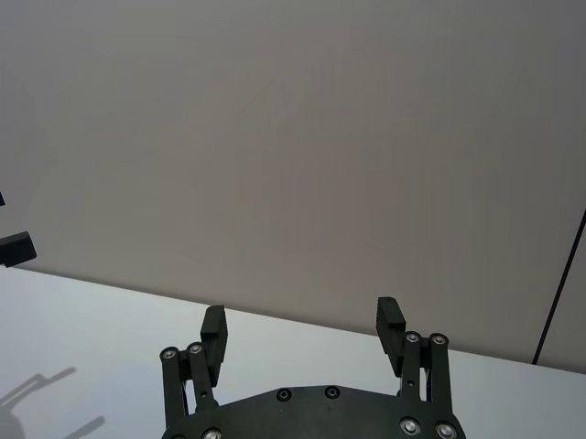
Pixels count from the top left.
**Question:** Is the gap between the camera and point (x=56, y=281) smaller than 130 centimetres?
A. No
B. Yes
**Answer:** B

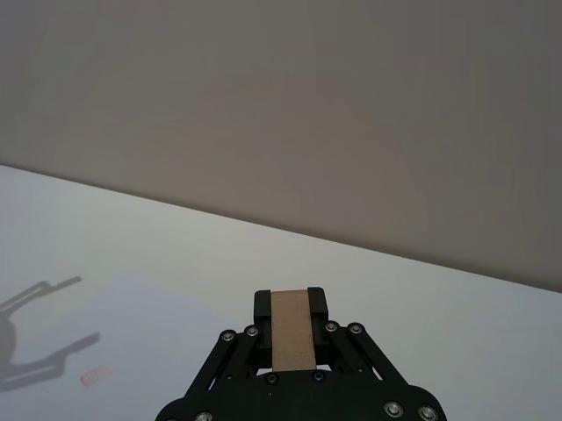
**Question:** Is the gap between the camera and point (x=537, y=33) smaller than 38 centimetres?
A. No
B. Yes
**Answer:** B

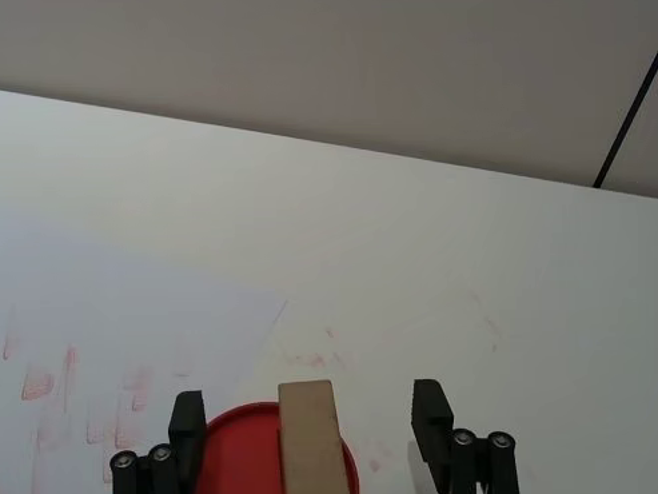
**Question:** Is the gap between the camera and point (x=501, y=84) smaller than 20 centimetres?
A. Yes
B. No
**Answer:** B

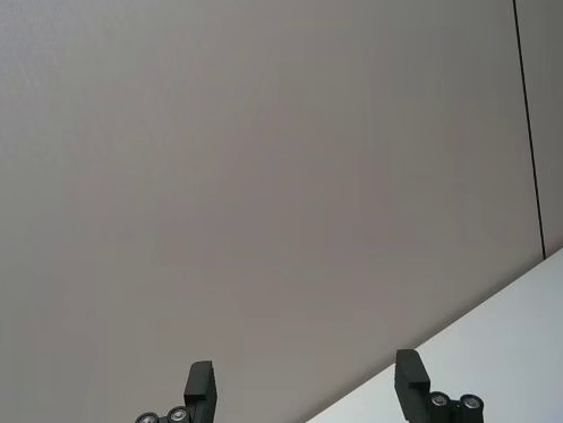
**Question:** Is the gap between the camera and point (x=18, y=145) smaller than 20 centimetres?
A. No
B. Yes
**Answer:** A

